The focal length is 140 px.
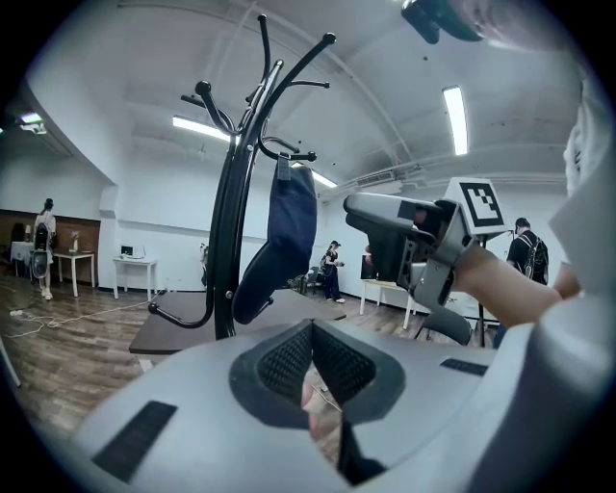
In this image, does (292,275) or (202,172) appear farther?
(202,172)

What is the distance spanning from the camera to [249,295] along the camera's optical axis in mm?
189

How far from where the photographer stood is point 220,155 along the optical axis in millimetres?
2583

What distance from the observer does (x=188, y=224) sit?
2.667 meters

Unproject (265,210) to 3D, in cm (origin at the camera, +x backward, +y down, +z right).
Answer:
(-379.2, -101.1, -117.8)

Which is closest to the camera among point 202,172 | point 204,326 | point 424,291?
point 424,291

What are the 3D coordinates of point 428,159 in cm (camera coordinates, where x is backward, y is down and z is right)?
(-194.9, -160.6, 218.4)

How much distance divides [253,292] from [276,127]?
10.392ft

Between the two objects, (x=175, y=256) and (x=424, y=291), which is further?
(x=175, y=256)

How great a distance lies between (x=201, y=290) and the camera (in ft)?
9.637

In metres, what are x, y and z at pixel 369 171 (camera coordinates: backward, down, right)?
(-3.309, -1.935, 1.545)

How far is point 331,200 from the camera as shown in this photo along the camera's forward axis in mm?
4864

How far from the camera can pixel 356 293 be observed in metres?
3.863

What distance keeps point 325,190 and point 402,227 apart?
432.0 cm

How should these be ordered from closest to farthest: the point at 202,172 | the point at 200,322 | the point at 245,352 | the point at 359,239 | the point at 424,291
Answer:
1. the point at 245,352
2. the point at 424,291
3. the point at 200,322
4. the point at 202,172
5. the point at 359,239

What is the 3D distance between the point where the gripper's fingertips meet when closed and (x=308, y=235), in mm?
111

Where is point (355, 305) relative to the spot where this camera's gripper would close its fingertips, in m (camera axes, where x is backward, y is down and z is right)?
(-3.141, 1.342, 1.118)

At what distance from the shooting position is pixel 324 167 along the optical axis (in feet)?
11.095

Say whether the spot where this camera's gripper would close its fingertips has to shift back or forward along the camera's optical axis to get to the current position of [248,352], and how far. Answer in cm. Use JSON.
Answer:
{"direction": "back", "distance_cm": 4.7}

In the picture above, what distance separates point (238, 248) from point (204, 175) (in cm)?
378.3

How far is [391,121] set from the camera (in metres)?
1.739

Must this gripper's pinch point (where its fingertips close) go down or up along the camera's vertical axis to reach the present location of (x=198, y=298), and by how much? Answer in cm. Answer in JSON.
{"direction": "down", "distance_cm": 33.8}

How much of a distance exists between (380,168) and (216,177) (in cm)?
396.8

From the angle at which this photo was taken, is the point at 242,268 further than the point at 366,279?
Yes

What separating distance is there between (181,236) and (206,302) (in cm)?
360.5

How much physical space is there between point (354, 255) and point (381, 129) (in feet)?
10.249

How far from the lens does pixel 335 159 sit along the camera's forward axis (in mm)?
3052
